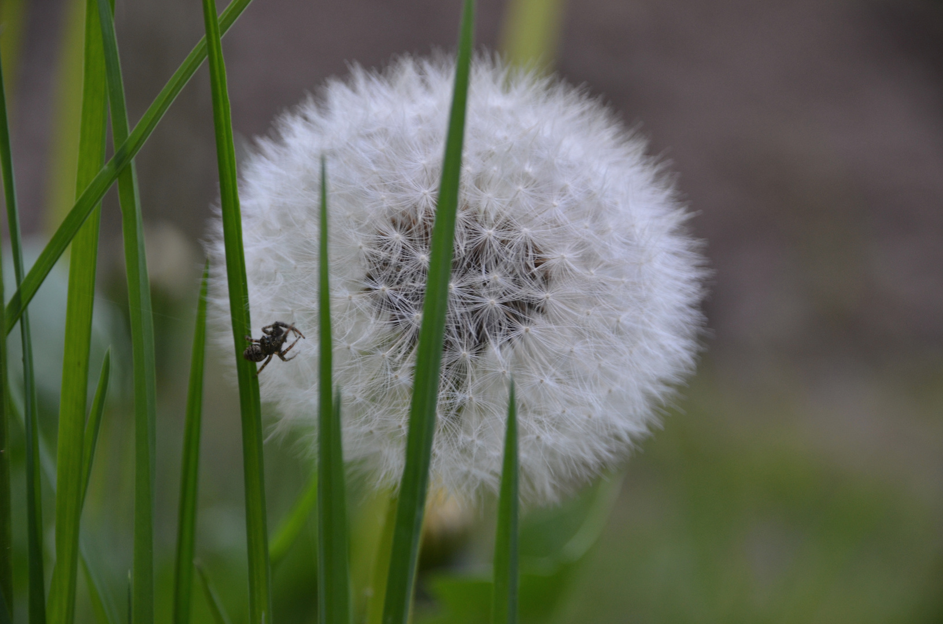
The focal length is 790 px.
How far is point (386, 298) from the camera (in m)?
0.07
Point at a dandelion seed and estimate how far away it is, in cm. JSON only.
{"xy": [513, 280], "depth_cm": 7.3}
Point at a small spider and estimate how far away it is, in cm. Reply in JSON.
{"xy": [270, 344], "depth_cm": 6.4}
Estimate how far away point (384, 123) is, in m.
0.08
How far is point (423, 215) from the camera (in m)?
0.07
